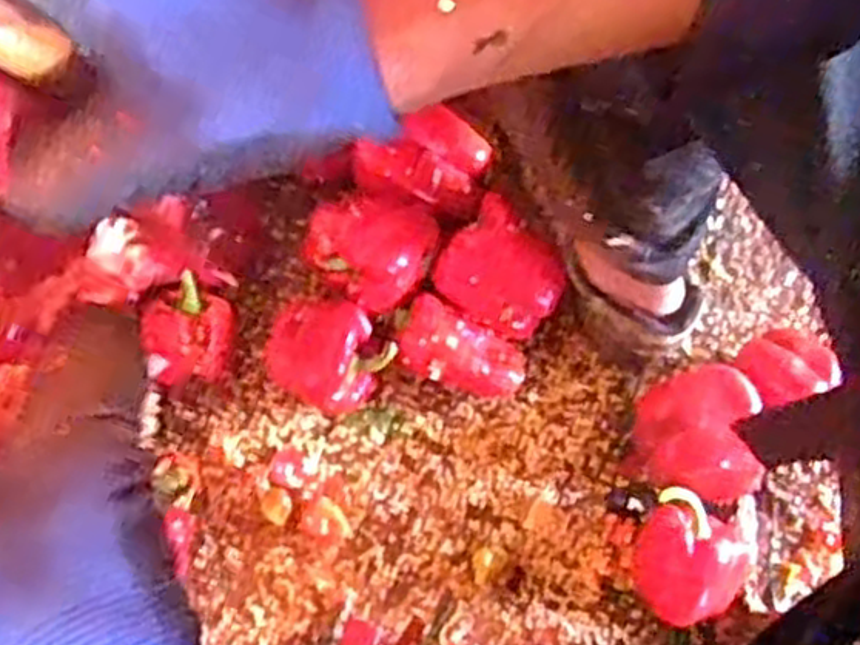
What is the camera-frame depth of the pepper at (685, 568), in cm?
76.1
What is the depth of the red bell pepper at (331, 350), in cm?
77.6
